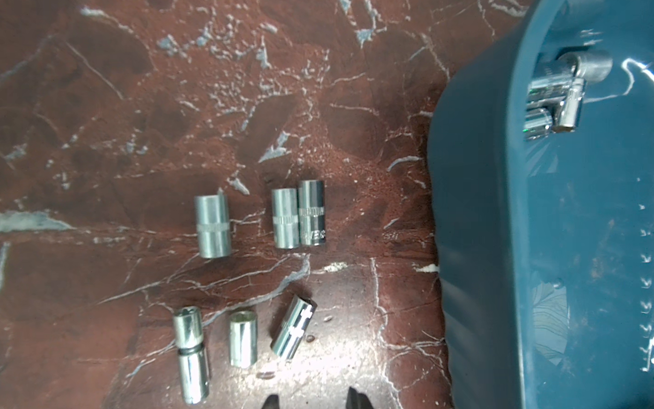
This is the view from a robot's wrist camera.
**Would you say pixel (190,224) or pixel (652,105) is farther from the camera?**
pixel (652,105)

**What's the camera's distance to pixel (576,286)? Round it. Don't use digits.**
seven inches

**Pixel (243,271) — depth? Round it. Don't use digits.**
five inches

